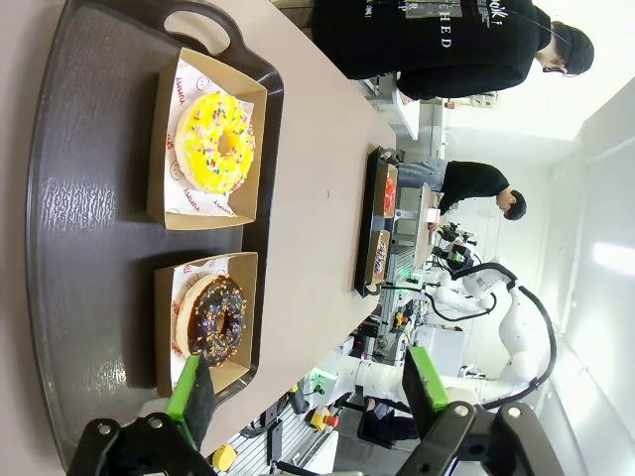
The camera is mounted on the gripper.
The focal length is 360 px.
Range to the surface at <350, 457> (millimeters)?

3813 mm

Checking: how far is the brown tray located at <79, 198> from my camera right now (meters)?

0.22 m

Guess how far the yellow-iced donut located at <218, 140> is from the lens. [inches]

12 in

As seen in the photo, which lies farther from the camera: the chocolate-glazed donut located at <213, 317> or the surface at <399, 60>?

the surface at <399, 60>

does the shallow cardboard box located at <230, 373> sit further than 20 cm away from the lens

yes

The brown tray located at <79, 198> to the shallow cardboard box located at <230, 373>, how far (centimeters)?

25 cm

